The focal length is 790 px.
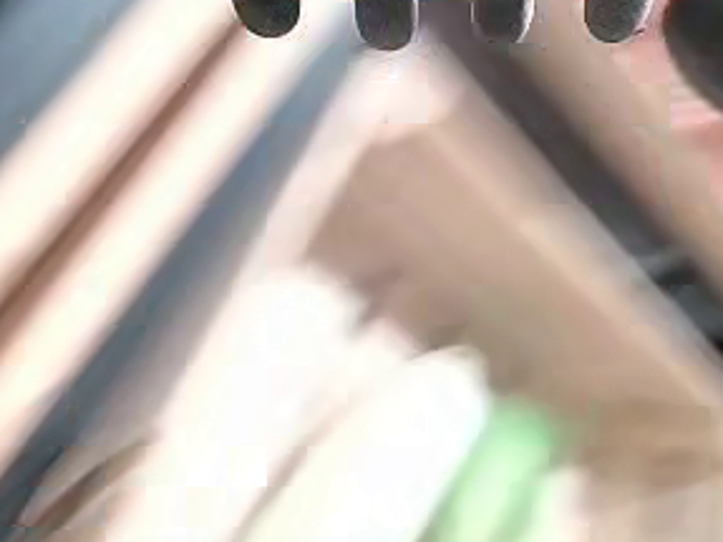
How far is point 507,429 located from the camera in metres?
0.568

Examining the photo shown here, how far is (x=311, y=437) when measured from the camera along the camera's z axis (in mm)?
528

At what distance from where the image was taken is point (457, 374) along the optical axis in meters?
0.577

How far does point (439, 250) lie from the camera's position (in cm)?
52.8

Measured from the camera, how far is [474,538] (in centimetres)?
53.0

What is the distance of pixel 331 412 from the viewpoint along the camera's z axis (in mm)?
539

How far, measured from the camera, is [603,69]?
418 mm

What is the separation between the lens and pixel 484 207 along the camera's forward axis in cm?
46.3

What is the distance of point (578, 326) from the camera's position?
1.799 feet
